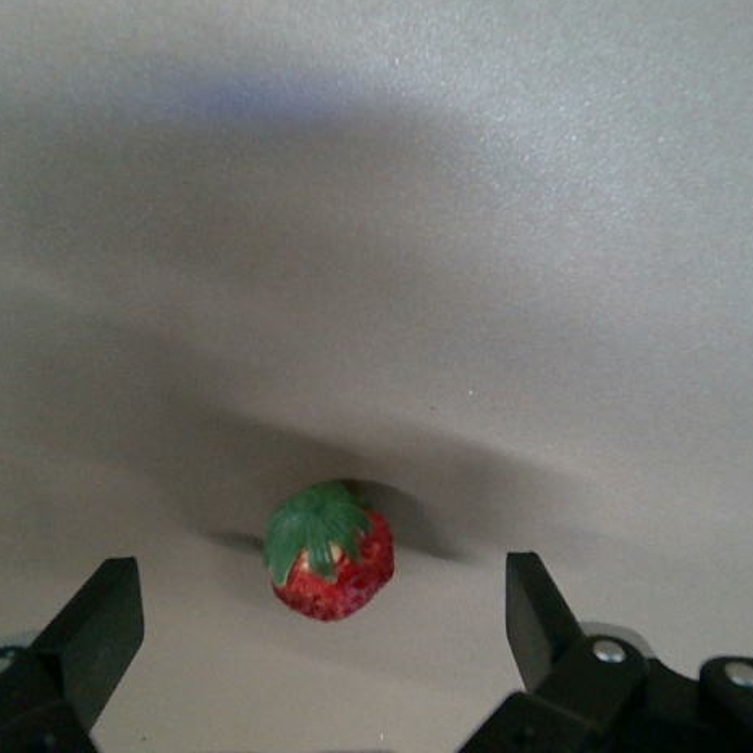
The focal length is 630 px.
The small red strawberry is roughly 29 mm across.
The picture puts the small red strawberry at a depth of 144 mm.
